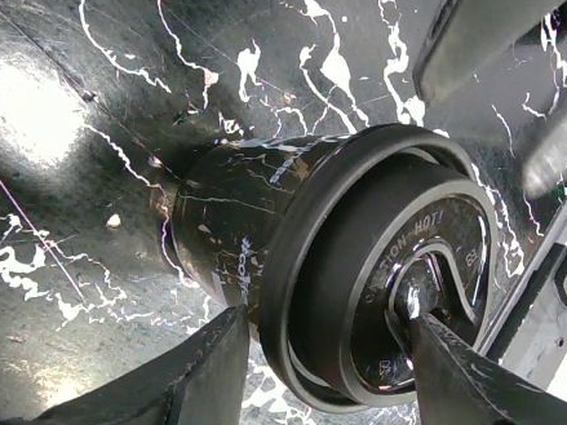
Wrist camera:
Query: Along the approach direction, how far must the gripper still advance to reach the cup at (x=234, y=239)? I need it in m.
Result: Along where the gripper points, the separation between its tips and the cup at (x=234, y=239) is 0.019 m.
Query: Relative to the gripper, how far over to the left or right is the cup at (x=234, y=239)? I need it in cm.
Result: The side offset from the fingertips to the cup at (x=234, y=239) works out to 2.9 cm left.
